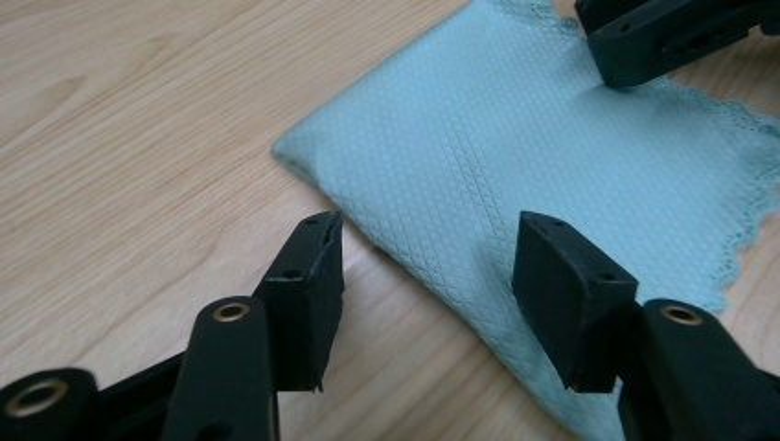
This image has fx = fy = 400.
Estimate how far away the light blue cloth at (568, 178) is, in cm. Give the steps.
Real size ≈ 12.6 cm
Endpoints: (419, 39), (706, 307)
Size in the image = √((706 − 419)² + (307 − 39)²) = 393 px
Depth = focal length × real size / size in the image = 400 × 12.6 / 393 = 12.8 cm
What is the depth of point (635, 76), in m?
0.136
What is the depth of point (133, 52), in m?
0.156
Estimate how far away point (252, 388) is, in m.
0.051
